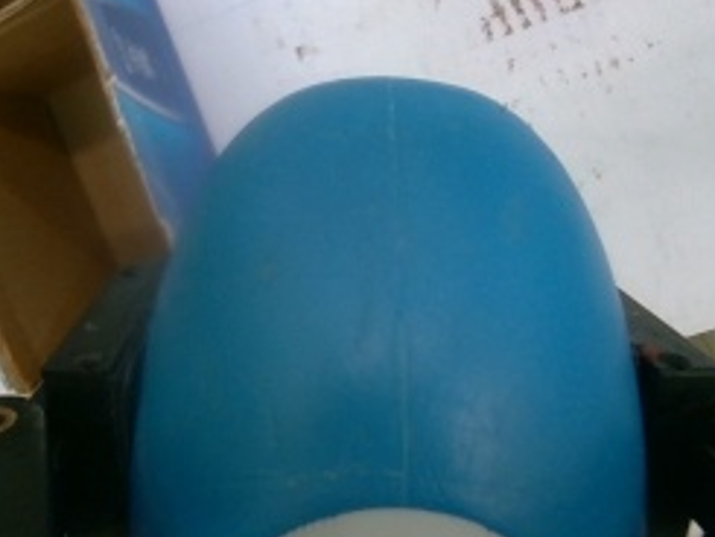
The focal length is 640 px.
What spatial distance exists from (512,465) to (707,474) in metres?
0.030

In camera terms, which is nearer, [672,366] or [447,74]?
[672,366]

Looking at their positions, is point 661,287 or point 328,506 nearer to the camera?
point 328,506

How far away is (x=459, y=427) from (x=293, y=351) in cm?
1.9

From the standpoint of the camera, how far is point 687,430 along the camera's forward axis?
82 millimetres

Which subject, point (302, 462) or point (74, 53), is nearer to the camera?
point (302, 462)

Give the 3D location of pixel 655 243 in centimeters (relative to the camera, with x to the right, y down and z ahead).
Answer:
(18.8, -1.6, 42.5)

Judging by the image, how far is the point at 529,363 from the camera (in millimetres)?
72

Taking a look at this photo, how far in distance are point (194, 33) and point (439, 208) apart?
14.51 inches

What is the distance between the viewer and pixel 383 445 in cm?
6.5

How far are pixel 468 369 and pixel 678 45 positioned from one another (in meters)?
0.409

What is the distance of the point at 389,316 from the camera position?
0.070m

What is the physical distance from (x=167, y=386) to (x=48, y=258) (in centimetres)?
30.4

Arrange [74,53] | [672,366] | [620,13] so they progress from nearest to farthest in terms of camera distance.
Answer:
[672,366]
[74,53]
[620,13]

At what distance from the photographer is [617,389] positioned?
7.8cm

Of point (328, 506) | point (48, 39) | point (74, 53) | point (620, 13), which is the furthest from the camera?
point (620, 13)

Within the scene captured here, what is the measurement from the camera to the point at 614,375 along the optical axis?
0.079 metres

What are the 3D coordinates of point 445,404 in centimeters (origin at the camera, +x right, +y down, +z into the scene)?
(0.9, 1.4, 6.7)

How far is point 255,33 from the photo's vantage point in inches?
15.66

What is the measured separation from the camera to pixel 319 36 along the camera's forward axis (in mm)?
399

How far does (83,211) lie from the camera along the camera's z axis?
15.75 inches

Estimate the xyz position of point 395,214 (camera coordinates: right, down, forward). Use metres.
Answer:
(0.004, -0.006, 0.077)

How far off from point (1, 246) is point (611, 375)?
300mm
